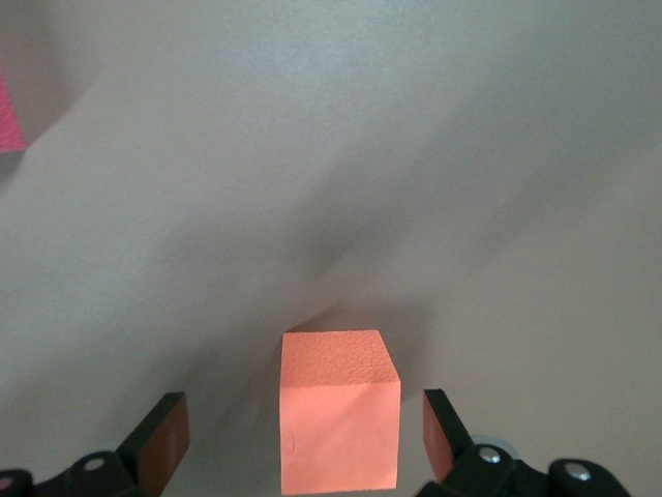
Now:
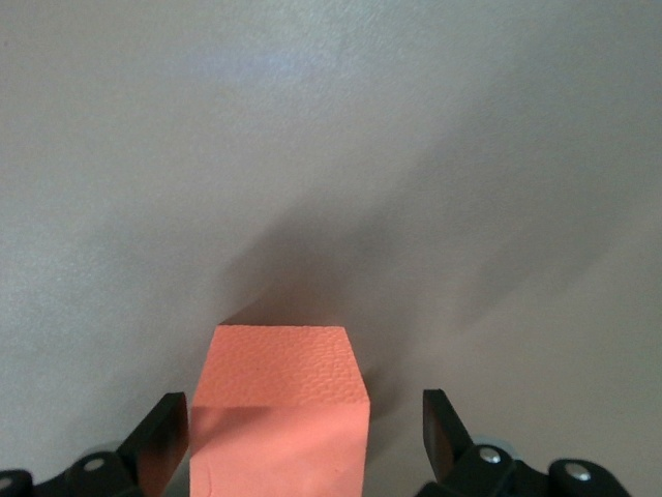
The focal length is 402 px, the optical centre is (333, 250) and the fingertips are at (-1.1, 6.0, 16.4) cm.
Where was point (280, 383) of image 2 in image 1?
[337, 371]
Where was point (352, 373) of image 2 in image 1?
[386, 363]
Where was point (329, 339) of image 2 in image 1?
[367, 339]
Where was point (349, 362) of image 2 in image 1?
[384, 356]
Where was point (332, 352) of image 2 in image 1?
[371, 349]
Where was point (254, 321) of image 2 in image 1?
[312, 329]
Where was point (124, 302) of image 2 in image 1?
[205, 309]
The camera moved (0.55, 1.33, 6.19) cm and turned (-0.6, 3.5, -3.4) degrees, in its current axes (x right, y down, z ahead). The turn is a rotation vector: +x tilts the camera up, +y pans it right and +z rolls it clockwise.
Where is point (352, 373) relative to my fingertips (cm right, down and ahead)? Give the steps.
Same point in image 1: (386, 363)
Lens distortion: small, but the parallax is too slight for a reliable depth
Depth by eye ≈ 14.7 cm
Right of the camera = (x − centre x) × depth / focal length = (352 − 333) × 14.7 / 402 = 0.7 cm
Down from the camera = (y − centre y) × depth / focal length = (373 − 250) × 14.7 / 402 = 4.5 cm
Offset = (right, down, depth) − fingertips = (0.7, 4.5, 14.7) − (-1.1, 6.0, 16.4) = (1.8, -1.5, -1.7) cm
Is that point where the fingertips would close? maybe
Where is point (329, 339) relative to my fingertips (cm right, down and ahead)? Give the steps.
Same point in image 1: (367, 339)
Lens distortion: small
With the camera's turn undone = (367, 339) rotated by (0.6, -3.5, 3.4) degrees = (337, 335)
Parallax in x = 337 − 329 = 8 px, too small to triangulate
Depth by eye ≈ 17.2 cm
Right of the camera = (x − centre x) × depth / focal length = (329 − 333) × 17.2 / 402 = -0.2 cm
Down from the camera = (y − centre y) × depth / focal length = (339 − 250) × 17.2 / 402 = 3.8 cm
Offset = (right, down, depth) − fingertips = (-0.2, 3.8, 17.2) − (-1.1, 6.0, 16.4) = (0.9, -2.2, 0.8) cm
Is that point where the fingertips would close? no
